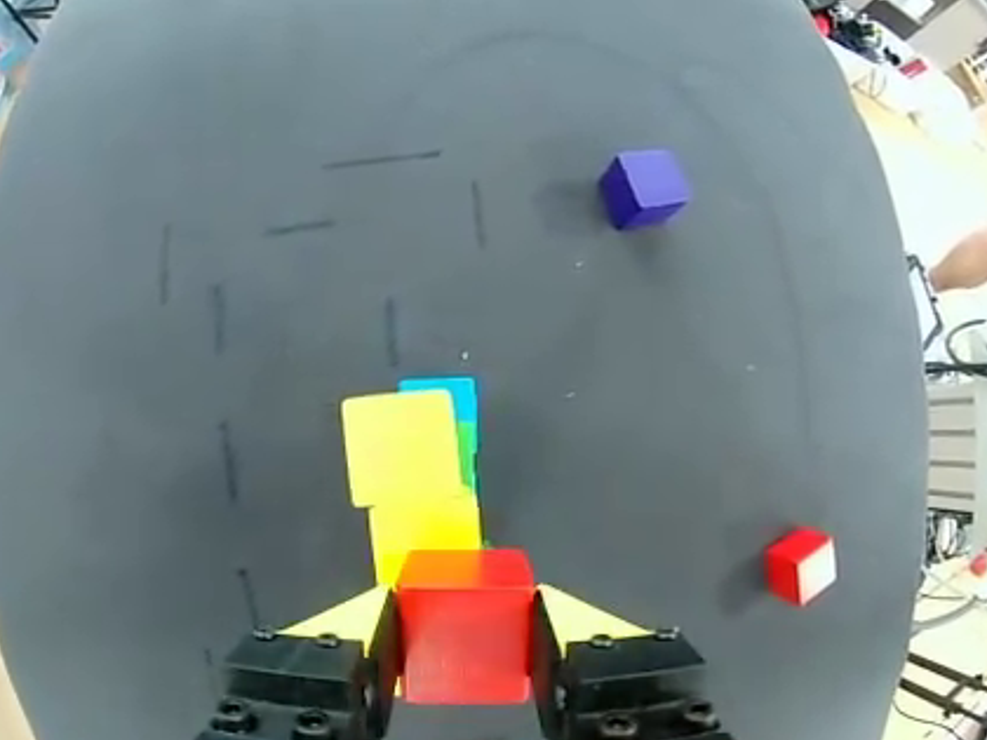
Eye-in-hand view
(1) Would nudging the yellow cube at (400, 435) leftward in the camera's view give it more room from the purple cube at (645, 184)?
Solution: yes
(2) Which way, right or left in the camera's view, would the purple cube at (645, 184) move if kicked on the side turned away from the yellow cube at (400, 435)?
Solution: left
